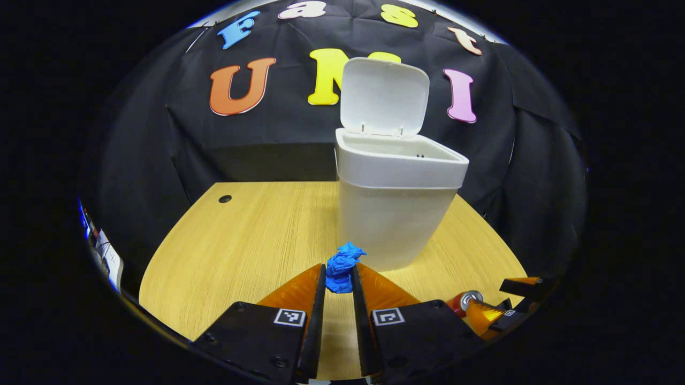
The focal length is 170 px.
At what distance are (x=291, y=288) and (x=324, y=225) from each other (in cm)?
38.2

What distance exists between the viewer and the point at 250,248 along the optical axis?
0.375 metres

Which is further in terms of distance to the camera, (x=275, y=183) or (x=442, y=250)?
(x=275, y=183)

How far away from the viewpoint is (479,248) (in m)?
0.371

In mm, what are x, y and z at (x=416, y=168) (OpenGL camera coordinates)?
(92, 37, -191)

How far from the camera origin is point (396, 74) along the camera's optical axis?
251mm

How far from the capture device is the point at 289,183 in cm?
68.1

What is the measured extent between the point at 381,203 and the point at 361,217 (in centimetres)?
3.9

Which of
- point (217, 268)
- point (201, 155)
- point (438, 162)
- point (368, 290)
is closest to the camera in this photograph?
point (368, 290)

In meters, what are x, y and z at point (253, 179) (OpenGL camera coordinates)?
(-0.379, 0.078, -0.670)

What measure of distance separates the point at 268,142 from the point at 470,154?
89.8 cm

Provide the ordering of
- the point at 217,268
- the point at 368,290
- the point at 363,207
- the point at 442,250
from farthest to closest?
1. the point at 442,250
2. the point at 217,268
3. the point at 363,207
4. the point at 368,290

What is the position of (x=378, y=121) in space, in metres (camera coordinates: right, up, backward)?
(0.081, 0.182, -0.335)

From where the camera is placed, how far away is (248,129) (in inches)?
21.34

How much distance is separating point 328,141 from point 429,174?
49.6cm

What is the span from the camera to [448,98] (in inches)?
19.05

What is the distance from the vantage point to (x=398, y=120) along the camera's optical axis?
33.8 cm

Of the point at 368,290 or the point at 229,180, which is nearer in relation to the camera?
the point at 368,290

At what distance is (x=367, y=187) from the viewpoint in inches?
8.21

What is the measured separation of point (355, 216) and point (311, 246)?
0.711 ft

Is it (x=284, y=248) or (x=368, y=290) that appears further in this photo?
(x=284, y=248)

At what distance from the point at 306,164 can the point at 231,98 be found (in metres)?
0.456

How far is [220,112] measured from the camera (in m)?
0.470
